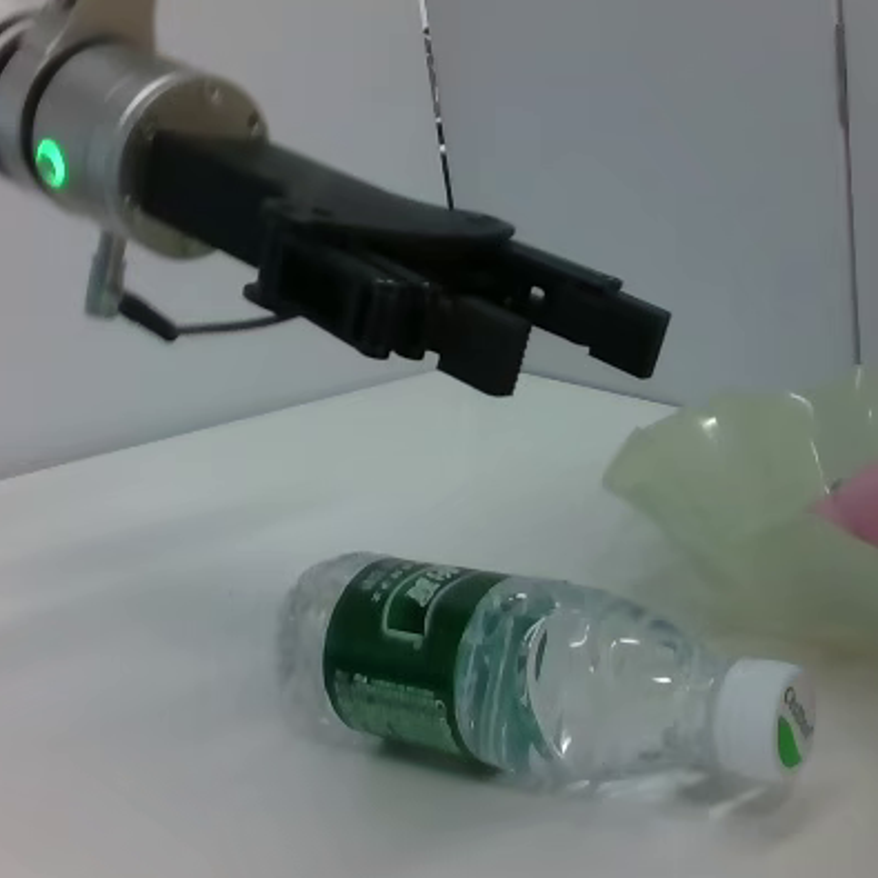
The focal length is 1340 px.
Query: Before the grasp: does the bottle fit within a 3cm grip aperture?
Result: no
